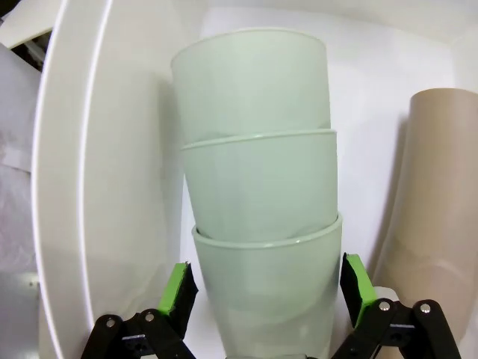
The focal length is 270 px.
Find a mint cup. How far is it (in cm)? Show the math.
Location: (261, 187)
Edges: (258, 136), (268, 241)
Span in pixels = √((268 − 258)² + (241 − 136)²) = 105 px
Real span ≈ 4.2 cm
Distance = focal length × real span ÷ span in pixels = 270 × 4.2 ÷ 105 = 10.8 cm
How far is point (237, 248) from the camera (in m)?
0.11
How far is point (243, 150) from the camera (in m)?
0.10
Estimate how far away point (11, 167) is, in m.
0.34
